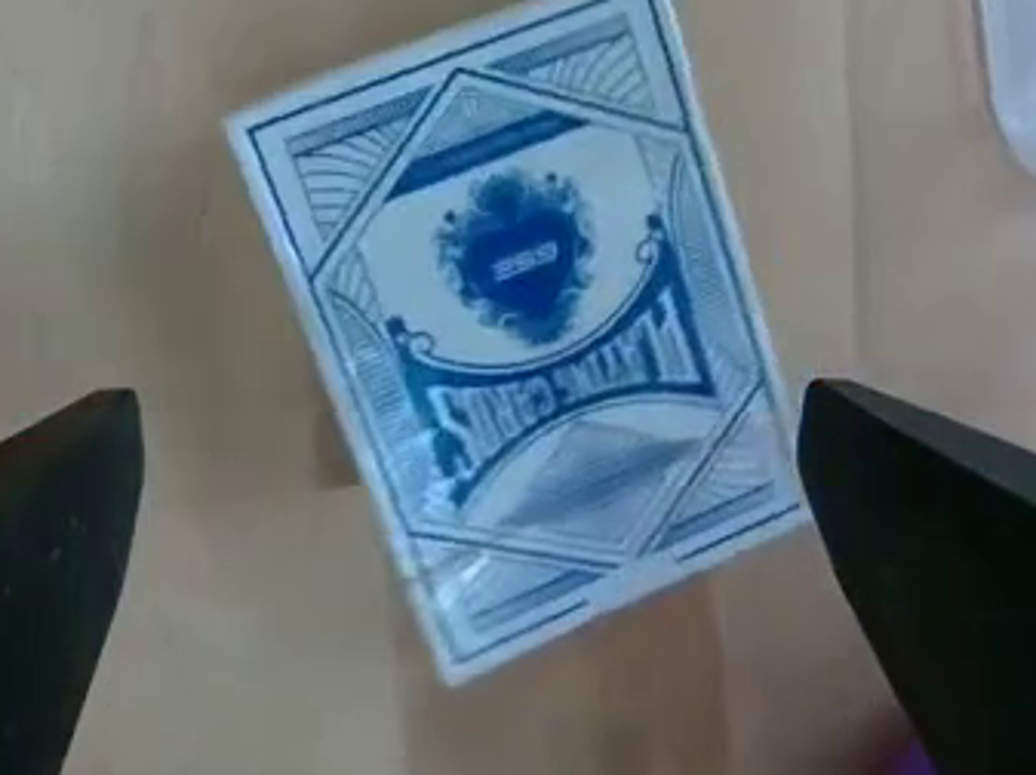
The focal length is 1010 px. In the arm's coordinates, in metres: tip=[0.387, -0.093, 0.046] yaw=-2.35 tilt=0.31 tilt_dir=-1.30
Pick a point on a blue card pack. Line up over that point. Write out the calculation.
Blue card pack: at (521, 327)
Going straight down, the gripper lands at: (434, 376)
Offset right in the image ~ 0.013 m
Offset up in the image ~ 0.007 m
Image right, in the arm's axes = (cos(yaw), sin(yaw)) = (cos(-2.35), sin(-2.35)) = (-0.703, -0.711)
Image up, in the arm's axes = (-sin(yaw), cos(yaw)) = (0.711, -0.703)
Move = offset right * image right + offset up * image up = 0.013 * (-0.703, -0.711) + 0.007 * (0.711, -0.703) = (-0.004, -0.014) m
Target = tip + move = (0.387, -0.093) + (-0.004, -0.014) = (0.383, -0.107) m
Length of the move = sqrt((-0.004)**2 + (-0.014)**2) = 0.015 m
Lined up already (within 0.02 m)? 0.015 < 0.02, so yes
